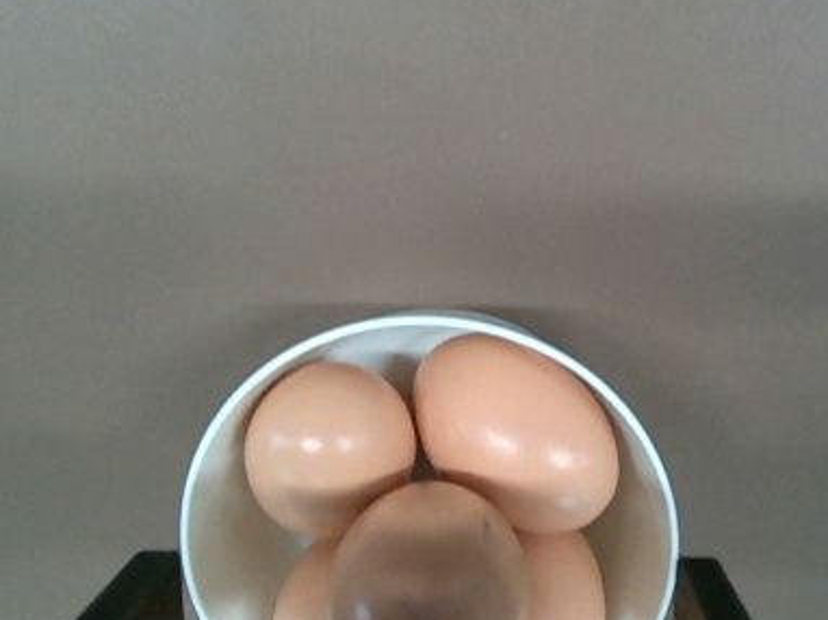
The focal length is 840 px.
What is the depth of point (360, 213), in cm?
22.6
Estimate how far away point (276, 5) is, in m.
0.214
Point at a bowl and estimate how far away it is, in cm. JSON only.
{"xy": [237, 553], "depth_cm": 20.9}
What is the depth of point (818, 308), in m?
0.232
